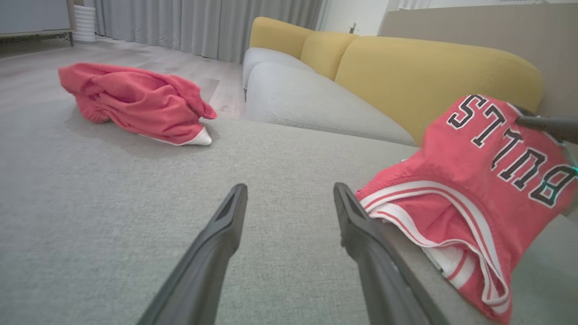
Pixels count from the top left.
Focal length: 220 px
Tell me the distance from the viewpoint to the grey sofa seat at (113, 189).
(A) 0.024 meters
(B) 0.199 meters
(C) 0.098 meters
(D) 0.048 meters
B
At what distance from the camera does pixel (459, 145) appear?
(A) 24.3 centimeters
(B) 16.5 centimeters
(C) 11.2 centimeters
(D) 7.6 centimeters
A
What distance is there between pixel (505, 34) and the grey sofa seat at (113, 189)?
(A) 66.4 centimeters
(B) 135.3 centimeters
B
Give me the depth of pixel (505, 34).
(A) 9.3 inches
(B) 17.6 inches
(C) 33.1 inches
C
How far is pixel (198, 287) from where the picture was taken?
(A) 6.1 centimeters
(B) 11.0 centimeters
A
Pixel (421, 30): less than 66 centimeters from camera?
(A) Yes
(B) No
B
